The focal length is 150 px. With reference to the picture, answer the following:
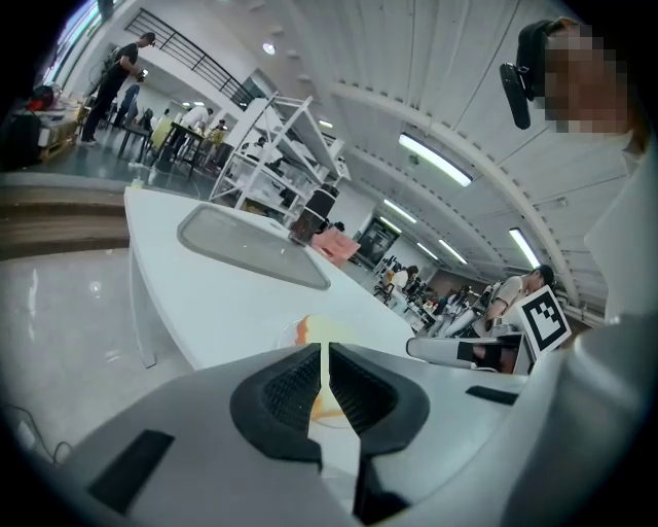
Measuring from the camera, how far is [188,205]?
11.93 inches

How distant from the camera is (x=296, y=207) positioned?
3.162m

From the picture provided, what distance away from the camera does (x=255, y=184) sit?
1670 mm

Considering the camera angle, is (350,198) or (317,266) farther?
(350,198)

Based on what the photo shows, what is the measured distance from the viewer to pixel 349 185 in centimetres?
451.1

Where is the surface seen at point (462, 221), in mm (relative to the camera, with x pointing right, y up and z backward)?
(3139, 1005, -2892)

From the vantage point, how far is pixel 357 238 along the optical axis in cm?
468.2

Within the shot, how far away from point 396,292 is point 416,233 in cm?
235.3

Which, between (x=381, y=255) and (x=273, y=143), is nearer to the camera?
(x=273, y=143)

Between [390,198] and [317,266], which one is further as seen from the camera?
[390,198]

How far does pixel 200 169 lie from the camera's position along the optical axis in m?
2.949

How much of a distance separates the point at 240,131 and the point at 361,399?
7048mm

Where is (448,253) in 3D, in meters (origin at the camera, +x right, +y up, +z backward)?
(3.770, 0.349, -4.115)

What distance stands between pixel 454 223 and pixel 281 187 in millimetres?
3845

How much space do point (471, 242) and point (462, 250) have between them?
0.720 metres

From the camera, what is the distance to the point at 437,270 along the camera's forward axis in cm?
435.1

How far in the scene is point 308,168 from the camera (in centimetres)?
218.0

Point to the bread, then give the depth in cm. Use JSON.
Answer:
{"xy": [327, 331], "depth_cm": 20.1}
